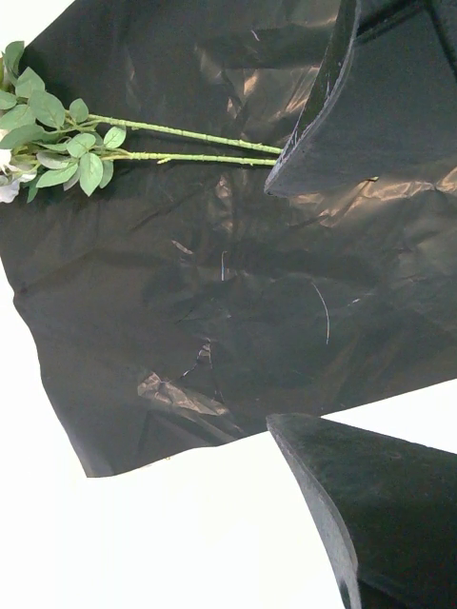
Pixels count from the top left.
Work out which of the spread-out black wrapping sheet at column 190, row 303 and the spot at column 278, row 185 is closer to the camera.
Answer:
the spot at column 278, row 185
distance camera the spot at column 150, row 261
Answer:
40.7 cm
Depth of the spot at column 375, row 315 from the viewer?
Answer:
33.4 cm
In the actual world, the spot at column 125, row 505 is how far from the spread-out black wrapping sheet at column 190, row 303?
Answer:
27.0 cm
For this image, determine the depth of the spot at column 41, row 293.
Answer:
45.9 cm
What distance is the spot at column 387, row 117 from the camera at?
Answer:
8.6 cm
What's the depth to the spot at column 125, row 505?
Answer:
45.6 cm
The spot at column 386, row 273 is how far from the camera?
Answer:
32.8 cm
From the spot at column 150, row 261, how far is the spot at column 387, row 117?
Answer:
34.4 cm
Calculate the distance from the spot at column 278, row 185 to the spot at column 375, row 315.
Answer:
23.4 cm
